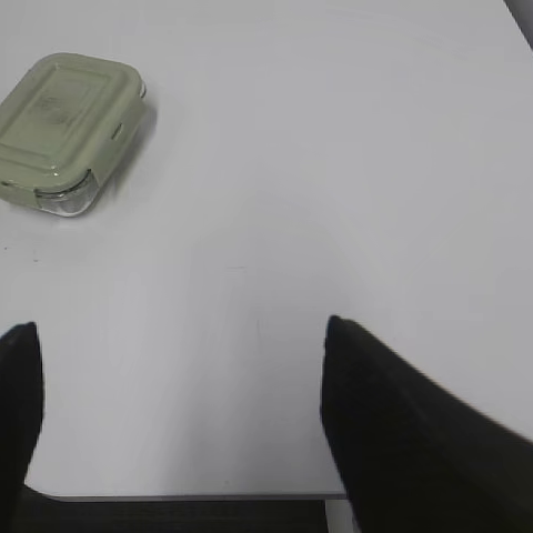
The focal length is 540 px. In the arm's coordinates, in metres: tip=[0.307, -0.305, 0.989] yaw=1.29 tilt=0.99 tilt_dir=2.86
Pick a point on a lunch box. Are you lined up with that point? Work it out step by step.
Lunch box: pixel (57, 128)
Spot straight below the gripper: (178, 507)
Error right in the image ≈ -0.088 m
Error up in the image ≈ 0.255 m
Image right, in the arm's axes = (cos(yaw), sin(yaw)) = (cos(1.29), sin(1.29)) = (0.277, 0.961)
Image up, in the arm's axes = (-sin(yaw), cos(yaw)) = (-0.961, 0.277)
Move = error right × image right + error up × image up = -0.088 × (0.277, 0.961) + 0.255 × (-0.961, 0.277) = (-0.269, -0.014) m
Goal = tip + move = (0.307, -0.305) + (-0.269, -0.014) = (0.038, -0.319) m
Length of the move = √((-0.269)² + (-0.014)²) = 0.269 m
Lined up (within 0.02 m)? 0.269 ≥ 0.02, so no
